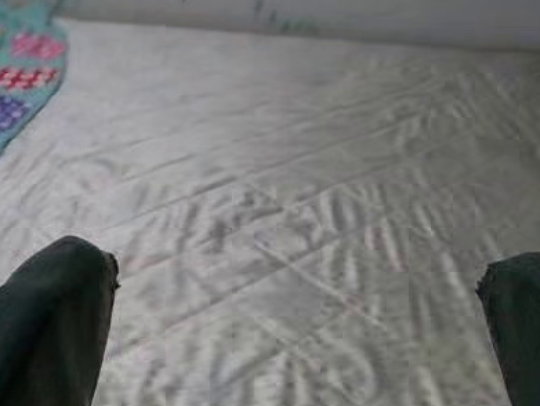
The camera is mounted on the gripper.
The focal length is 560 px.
Operator: So how far away from us is the spot at pixel [116, 126] in this picture?
A) 1.883 m B) 0.960 m
Robot: B
Operator: Calculate the distance from the spot at pixel [113, 368] to the spot at pixel [285, 120].
A) 0.611 m B) 2.909 m C) 1.333 m D) 6.348 m
Robot: A
Operator: Quick one: depth of the spot at pixel [177, 210]?
A) 0.099 m B) 0.761 m C) 0.195 m D) 0.385 m
Robot: B
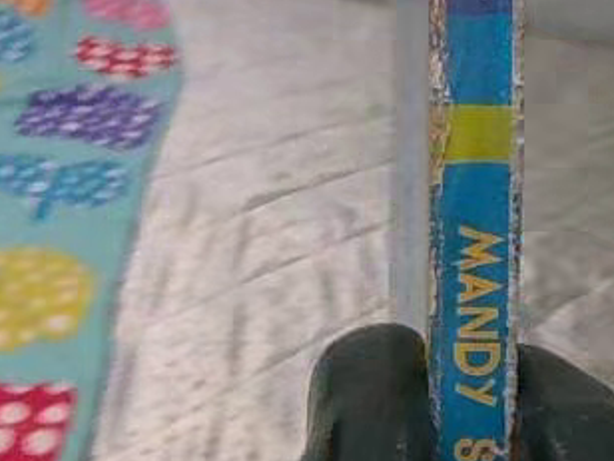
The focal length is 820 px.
Operator: So how far away from us is the spot at pixel [32, 320] in this picture?
A) 0.632 m B) 1.099 m
Robot: A
Operator: Calculate the distance from the spot at pixel [591, 164] to the spot at pixel [66, 446].
A) 1.226 m B) 0.740 m
Robot: B
Operator: Quick one: depth of the spot at pixel [66, 446]?
A) 0.120 m B) 0.531 m C) 0.252 m D) 0.057 m
Robot: B
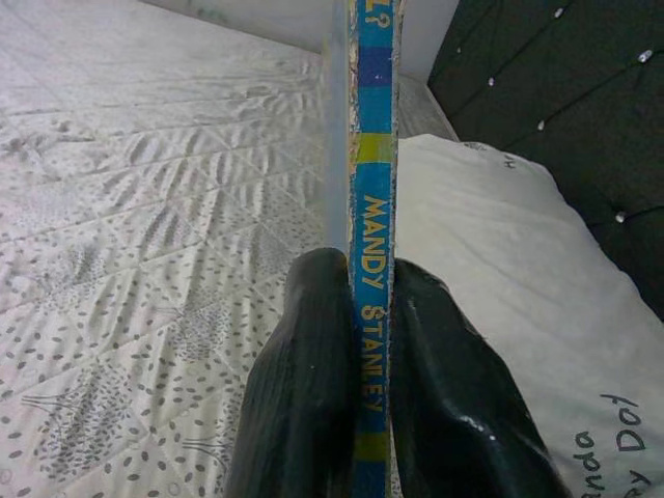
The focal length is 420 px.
Operator: So how far away from us is the spot at pixel [389, 257] in this picture?
A) 0.046 m B) 0.130 m C) 0.027 m D) 0.077 m
Robot: D
Operator: Calculate the distance from the spot at pixel [24, 447] to the spot at pixel [389, 257].
A) 0.212 m B) 0.859 m C) 1.732 m D) 0.426 m
Robot: D
Operator: Quick one: depth of the spot at pixel [117, 293]?
A) 2.993 m B) 0.491 m C) 0.897 m D) 1.639 m
Robot: B
